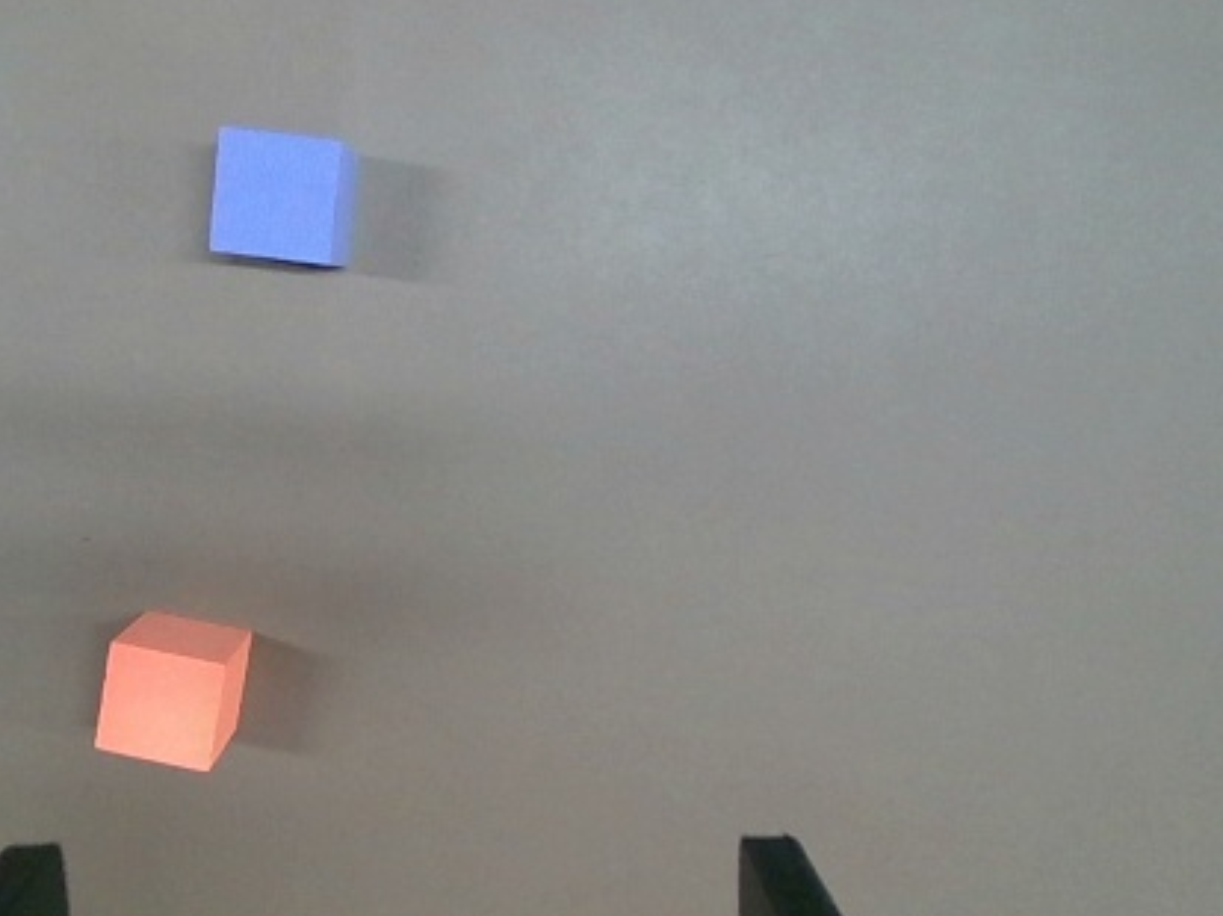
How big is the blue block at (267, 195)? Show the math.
Real size: about 6.8 cm
Edge pixels: (212, 188), (353, 206)
Apparent size = sqrt((353 - 212)^2 + (206 - 188)^2) = 142 px
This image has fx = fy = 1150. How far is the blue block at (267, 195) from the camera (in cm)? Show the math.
Distance = focal length * real size / apparent size = 1150 * 6.8 / 142 = 55.1 cm
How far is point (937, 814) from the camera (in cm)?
64.7
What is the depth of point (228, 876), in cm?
67.4
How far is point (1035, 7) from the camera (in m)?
0.58
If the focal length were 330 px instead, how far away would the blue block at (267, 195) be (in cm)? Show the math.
Distance = focal length * real size / apparent size = 330 * 6.8 / 142 = 15.8 cm
